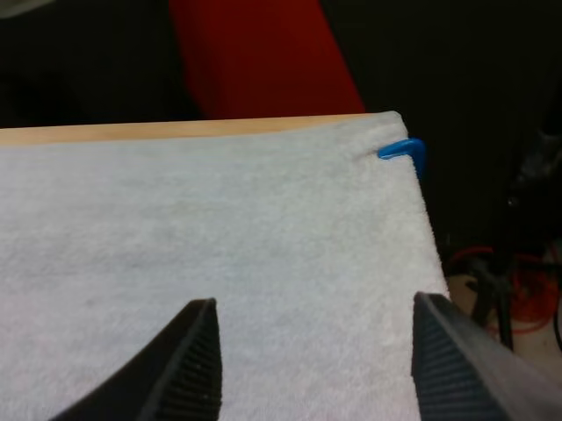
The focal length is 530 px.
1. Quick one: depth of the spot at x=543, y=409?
Its depth is about 7.7 centimeters.
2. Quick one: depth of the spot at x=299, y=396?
Its depth is about 42.0 centimeters.
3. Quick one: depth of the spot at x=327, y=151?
Its depth is about 60.8 centimeters.
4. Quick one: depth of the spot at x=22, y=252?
Its depth is about 52.3 centimeters.
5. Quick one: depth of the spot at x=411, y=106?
Its depth is about 96.3 centimeters.
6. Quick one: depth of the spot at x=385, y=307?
Its depth is about 47.4 centimeters.
